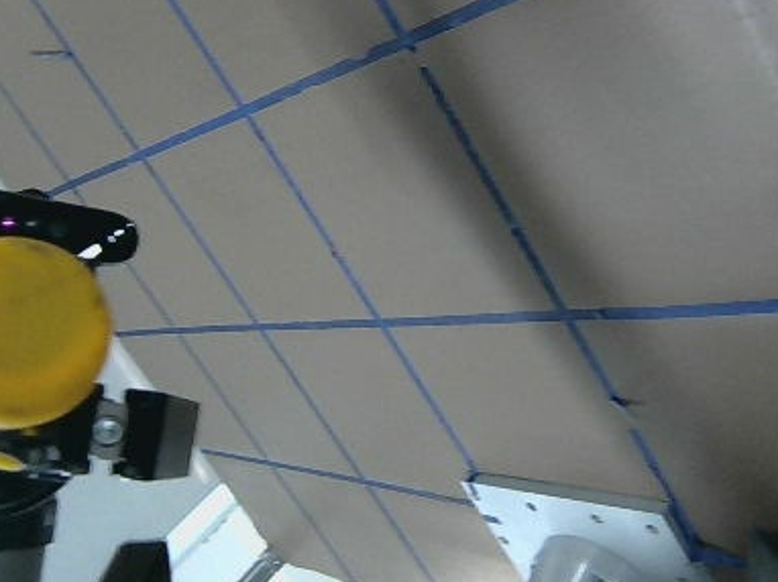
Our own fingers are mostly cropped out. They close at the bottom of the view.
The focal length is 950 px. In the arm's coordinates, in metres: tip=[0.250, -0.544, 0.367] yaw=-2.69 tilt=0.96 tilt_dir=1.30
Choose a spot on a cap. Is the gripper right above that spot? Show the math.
Cap: pixel (5, 322)
Spot straight below the gripper: right of the picture
Error right in the picture ≈ -0.150 m
Error up in the picture ≈ -0.047 m
Picture right, in the arm's axes = (cos(yaw), sin(yaw)) = (cos(-2.69), sin(-2.69)) = (-0.900, -0.436)
Picture up, in the arm's axes = (-sin(yaw), cos(yaw)) = (0.436, -0.900)
Move = error right × picture right + error up × picture up = -0.150 × (-0.900, -0.436) + (-0.047) × (0.436, -0.900) = (0.115, 0.108) m
Goal = tip + move = (0.250, -0.544) + (0.115, 0.108) = (0.365, -0.436) m
Distance to move = √(0.115² + 0.108²) = 0.158 m
Lined up (within 0.02 m)? 0.158 ≥ 0.02, so no
